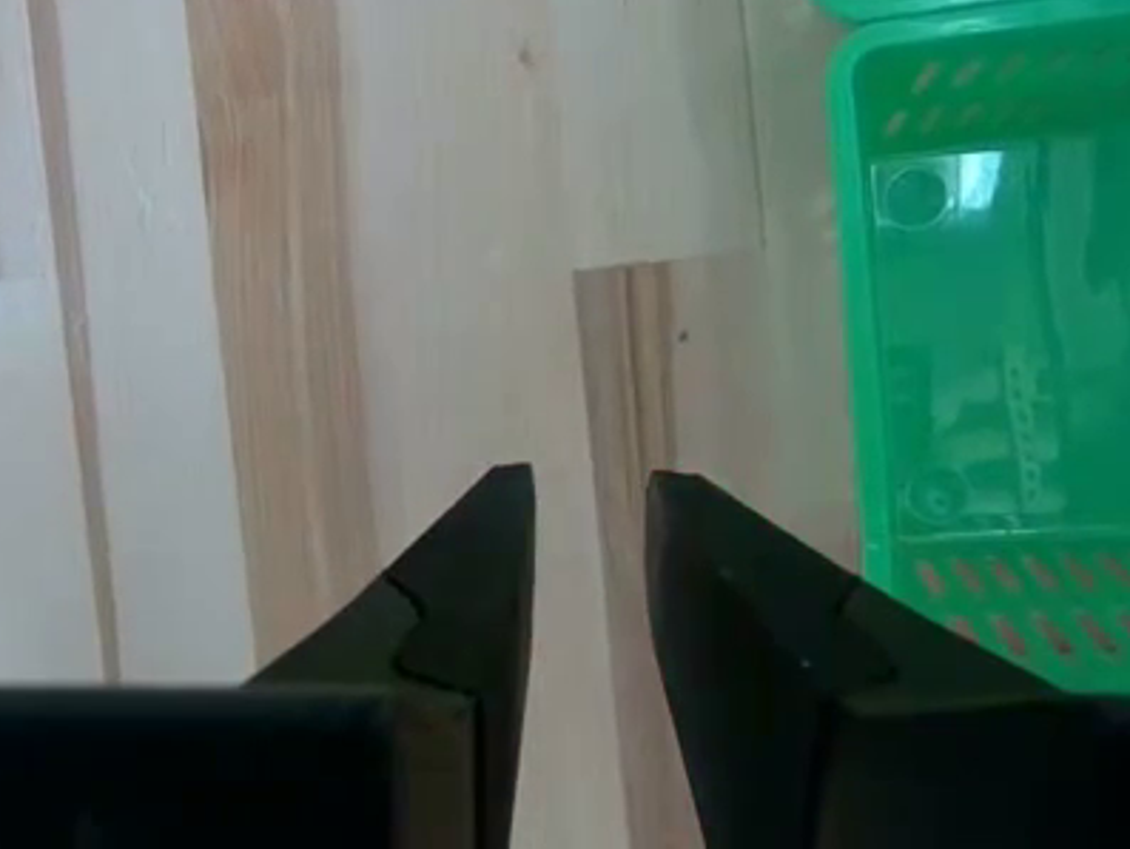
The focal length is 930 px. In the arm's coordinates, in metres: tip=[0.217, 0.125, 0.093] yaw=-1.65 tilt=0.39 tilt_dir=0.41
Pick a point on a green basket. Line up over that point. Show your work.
Green basket: at (1122, 169)
Going straight down, the gripper lands at: (634, 411)
Error right in the image ≈ 0.101 m
Error up in the image ≈ 0.053 m
Image right, in the arm's axes = (cos(yaw), sin(yaw)) = (cos(-1.65), sin(-1.65)) = (-0.079, -0.997)
Image up, in the arm's axes = (-sin(yaw), cos(yaw)) = (0.997, -0.079)
Move = error right * image right + error up * image up = 0.101 * (-0.079, -0.997) + 0.053 * (0.997, -0.079) = (0.045, -0.105) m
New position = tip + move = (0.217, 0.125) + (0.045, -0.105) = (0.262, 0.020) m
Length of the move = sqrt(0.045^2 + (-0.105)^2) = 0.114 m
Lined up before the move (within 0.02 m)? 0.114 >= 0.02, so no
